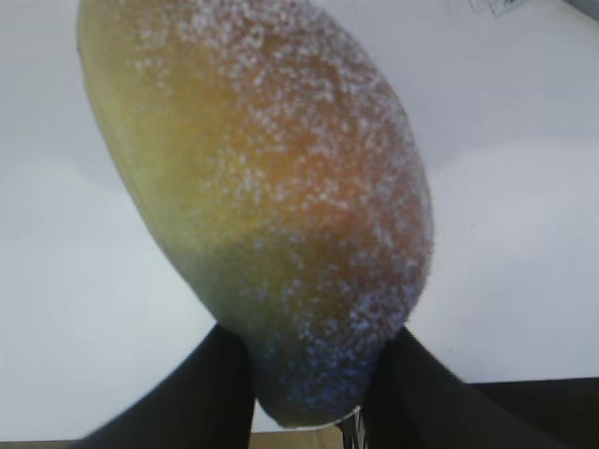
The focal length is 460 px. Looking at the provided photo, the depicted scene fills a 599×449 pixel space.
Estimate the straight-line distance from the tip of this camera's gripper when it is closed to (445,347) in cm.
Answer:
14.4

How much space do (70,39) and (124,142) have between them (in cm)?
18.1

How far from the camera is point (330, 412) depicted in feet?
0.311

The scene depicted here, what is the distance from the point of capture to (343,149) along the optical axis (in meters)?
0.075

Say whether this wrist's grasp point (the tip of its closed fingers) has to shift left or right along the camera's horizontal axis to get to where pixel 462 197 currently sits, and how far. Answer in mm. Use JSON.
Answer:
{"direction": "right", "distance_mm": 75}

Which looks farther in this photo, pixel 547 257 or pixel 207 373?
pixel 547 257

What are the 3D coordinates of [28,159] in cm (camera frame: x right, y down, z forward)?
(-13.9, -2.6, 23.8)

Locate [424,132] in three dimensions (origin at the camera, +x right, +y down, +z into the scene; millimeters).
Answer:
(58, -36, 214)

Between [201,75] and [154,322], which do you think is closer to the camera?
[201,75]

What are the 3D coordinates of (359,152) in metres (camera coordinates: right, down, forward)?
(0.010, -0.010, 0.076)

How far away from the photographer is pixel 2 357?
26.9 cm

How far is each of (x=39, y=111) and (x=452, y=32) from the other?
200mm

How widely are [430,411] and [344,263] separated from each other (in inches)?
1.02

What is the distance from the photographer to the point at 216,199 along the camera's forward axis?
75 millimetres

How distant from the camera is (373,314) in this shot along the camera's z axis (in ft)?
0.282

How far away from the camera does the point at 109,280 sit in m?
0.250

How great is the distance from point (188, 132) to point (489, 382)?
22.8cm

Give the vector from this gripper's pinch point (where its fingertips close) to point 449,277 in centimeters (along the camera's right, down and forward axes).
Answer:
(7.2, 0.2, 10.9)

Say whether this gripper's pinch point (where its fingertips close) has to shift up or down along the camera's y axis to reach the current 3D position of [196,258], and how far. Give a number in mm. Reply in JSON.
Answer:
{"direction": "up", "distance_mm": 23}

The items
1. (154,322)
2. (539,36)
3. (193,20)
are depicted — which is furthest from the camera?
(154,322)

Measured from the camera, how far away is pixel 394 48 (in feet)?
0.678

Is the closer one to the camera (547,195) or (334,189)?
(334,189)

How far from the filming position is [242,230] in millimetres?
77

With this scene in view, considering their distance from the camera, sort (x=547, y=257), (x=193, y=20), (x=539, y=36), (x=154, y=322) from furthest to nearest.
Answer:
(x=154, y=322) → (x=547, y=257) → (x=539, y=36) → (x=193, y=20)

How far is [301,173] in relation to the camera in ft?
0.242

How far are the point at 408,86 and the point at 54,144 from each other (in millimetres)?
177

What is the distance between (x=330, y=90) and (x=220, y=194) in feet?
0.081
